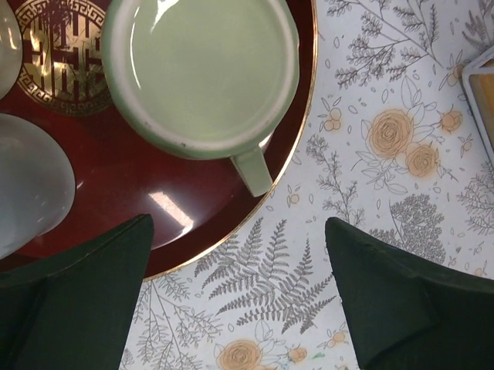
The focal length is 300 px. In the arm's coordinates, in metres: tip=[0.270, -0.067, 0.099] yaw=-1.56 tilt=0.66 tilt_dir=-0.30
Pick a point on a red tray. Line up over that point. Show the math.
Red tray: at (197, 200)
Where the gripper would land: (215, 185)
Offset right in the picture ≈ -0.013 m
Offset up in the picture ≈ -0.011 m
Picture right, in the arm's axes = (cos(yaw), sin(yaw)) = (cos(-1.56), sin(-1.56)) = (0.011, -1.000)
Picture up, in the arm's axes = (-sin(yaw), cos(yaw)) = (1.000, 0.011)
Move = offset right × picture right + offset up × picture up = -0.013 × (0.011, -1.000) + (-0.011) × (1.000, 0.011) = (-0.011, 0.013) m
New position = tip + move = (0.270, -0.067) + (-0.011, 0.013) = (0.259, -0.054) m
Distance to move = √((-0.011)² + 0.013²) = 0.017 m
Already lined up (within 0.02 m)? 0.017 < 0.02, so yes
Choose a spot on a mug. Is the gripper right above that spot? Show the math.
Mug: at (201, 73)
Where the gripper would land: (215, 185)
Offset right in the picture ≈ -0.017 m
Offset up in the picture ≈ 0.069 m
Picture right, in the arm's axes = (cos(yaw), sin(yaw)) = (cos(-1.56), sin(-1.56)) = (0.011, -1.000)
Picture up, in the arm's axes = (-sin(yaw), cos(yaw)) = (1.000, 0.011)
Move = offset right × picture right + offset up × picture up = -0.017 × (0.011, -1.000) + 0.069 × (1.000, 0.011) = (0.069, 0.018) m
New position = tip + move = (0.270, -0.067) + (0.069, 0.018) = (0.339, -0.049) m
Distance to move = √(0.069² + 0.018²) = 0.071 m
Lined up (within 0.02 m)? 0.071 ≥ 0.02, so no
